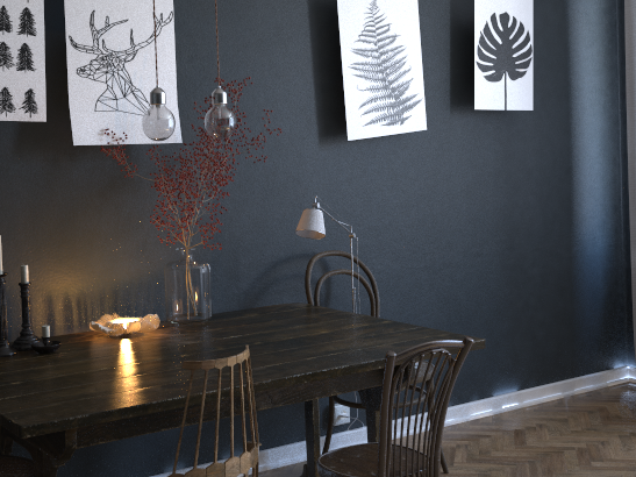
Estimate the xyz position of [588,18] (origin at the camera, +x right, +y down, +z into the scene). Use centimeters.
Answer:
(146, -119, 556)

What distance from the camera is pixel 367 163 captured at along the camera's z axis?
475 cm

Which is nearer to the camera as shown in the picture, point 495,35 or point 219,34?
point 219,34

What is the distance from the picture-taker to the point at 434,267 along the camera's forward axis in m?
5.03

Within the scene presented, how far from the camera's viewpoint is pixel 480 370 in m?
5.24

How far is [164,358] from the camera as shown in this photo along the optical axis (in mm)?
3345

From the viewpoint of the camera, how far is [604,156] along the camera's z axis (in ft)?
18.7

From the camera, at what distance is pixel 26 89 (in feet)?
12.1

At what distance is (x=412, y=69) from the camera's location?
4752 millimetres

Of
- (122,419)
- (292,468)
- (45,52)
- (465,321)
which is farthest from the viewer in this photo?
(465,321)

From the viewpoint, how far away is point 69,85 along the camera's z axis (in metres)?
3.80

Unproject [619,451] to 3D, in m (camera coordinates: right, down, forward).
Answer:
(1.31, 0.93, 4.61)

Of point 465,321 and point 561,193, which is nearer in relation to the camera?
point 465,321

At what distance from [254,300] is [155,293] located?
18.6 inches

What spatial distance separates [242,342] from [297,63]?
1.47 meters

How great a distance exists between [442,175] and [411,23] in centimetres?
76

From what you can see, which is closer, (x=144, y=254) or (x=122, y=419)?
(x=122, y=419)

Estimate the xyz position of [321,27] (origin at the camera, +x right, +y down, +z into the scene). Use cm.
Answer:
(2, -94, 456)

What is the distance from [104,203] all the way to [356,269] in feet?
4.22

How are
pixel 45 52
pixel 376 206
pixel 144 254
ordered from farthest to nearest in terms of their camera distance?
1. pixel 376 206
2. pixel 144 254
3. pixel 45 52

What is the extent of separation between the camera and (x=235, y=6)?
4.29 m

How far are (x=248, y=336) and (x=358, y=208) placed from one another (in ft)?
4.10

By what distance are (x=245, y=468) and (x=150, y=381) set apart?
410mm
